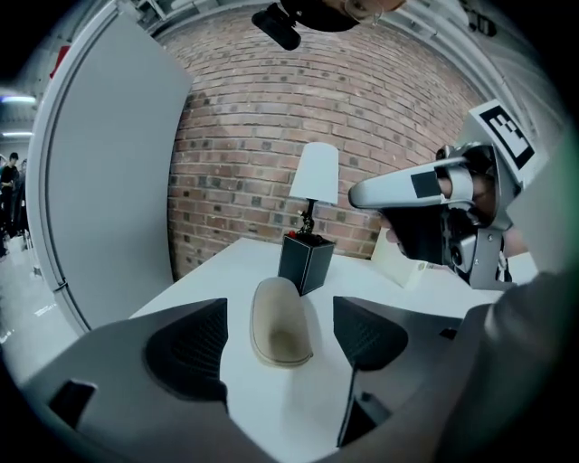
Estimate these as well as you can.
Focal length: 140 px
### What is the distance between the camera and the spot seen at (280, 320)? No need to be exact.
~15 centimetres

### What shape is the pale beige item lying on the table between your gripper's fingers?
An elongated, rounded oval

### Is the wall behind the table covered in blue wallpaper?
No, the wall behind the table is reddish-brown brick.

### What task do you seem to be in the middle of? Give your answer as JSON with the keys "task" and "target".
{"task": "reaching to grasp an item on the table", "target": "beige shoe-like item"}

